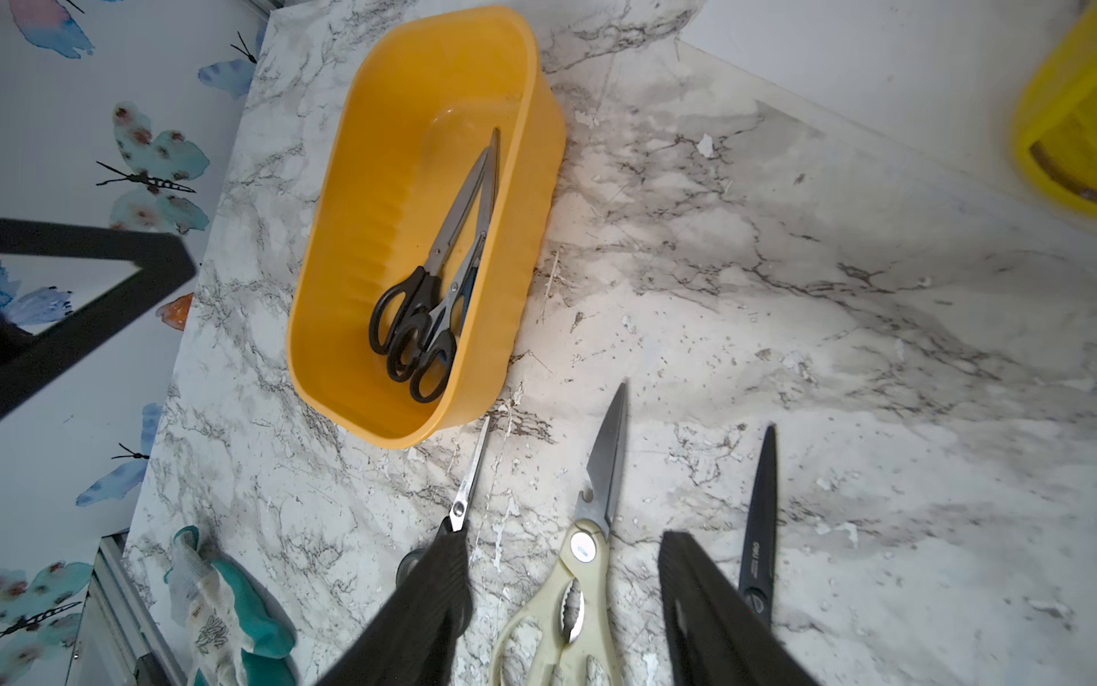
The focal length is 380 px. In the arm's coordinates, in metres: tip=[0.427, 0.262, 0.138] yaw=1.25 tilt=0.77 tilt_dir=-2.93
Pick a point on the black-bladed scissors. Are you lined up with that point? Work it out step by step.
Black-bladed scissors: at (760, 544)
Where the gripper would land if it went straight down: (658, 482)
Gap right in the picture ≈ 0.048 m
Gap up in the picture ≈ -0.022 m
Picture right, in the arm's axes = (cos(yaw), sin(yaw)) = (cos(1.25), sin(1.25)) = (0.315, 0.949)
Picture up, in the arm's axes = (-sin(yaw), cos(yaw)) = (-0.949, 0.315)
Move = gap right * picture right + gap up * picture up = 0.048 * (0.315, 0.949) + (-0.022) * (-0.949, 0.315) = (0.036, 0.039) m
Target = tip + move = (0.427, 0.262) + (0.036, 0.039) = (0.463, 0.301) m
Distance to move = sqrt(0.036^2 + 0.039^2) = 0.053 m
Lined up (within 0.02 m)? 0.053 >= 0.02, so no
